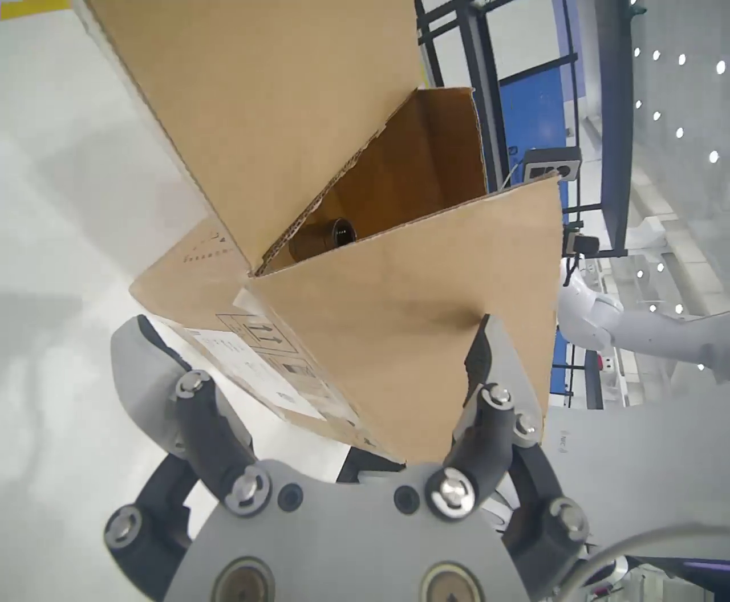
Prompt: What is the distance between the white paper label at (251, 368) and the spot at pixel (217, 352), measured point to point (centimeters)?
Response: approx. 3.5 centimetres

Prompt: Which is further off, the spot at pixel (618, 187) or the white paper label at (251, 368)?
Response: the spot at pixel (618, 187)

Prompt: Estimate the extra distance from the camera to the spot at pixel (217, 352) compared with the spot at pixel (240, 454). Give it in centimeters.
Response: approx. 15.6 centimetres

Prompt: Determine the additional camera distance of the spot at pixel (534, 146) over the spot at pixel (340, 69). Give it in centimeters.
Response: approx. 218.6 centimetres

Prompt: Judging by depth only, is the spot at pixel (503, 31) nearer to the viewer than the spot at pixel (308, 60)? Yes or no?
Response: no

